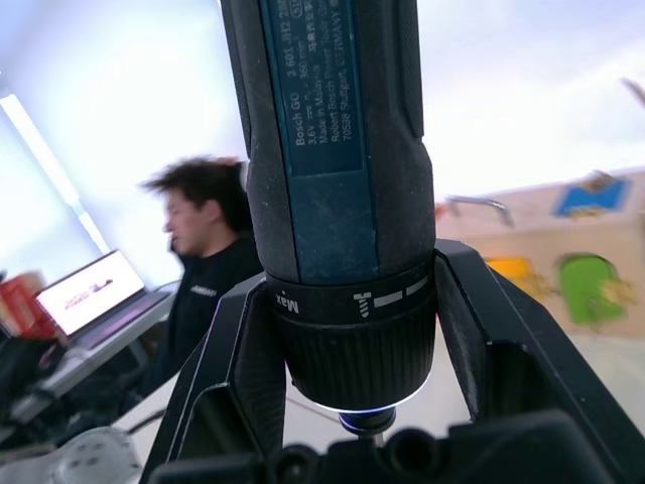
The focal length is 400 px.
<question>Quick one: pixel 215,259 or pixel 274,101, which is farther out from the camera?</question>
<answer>Pixel 215,259.</answer>
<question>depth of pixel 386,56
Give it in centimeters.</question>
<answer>Roughly 6.3 cm.</answer>
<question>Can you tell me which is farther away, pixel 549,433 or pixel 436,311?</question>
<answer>Pixel 436,311.</answer>
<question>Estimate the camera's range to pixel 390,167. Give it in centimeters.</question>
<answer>Roughly 6.7 cm.</answer>
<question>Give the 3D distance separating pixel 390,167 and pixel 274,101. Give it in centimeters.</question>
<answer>Roughly 2.2 cm.</answer>
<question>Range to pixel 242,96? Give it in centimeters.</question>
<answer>Roughly 6.9 cm.</answer>
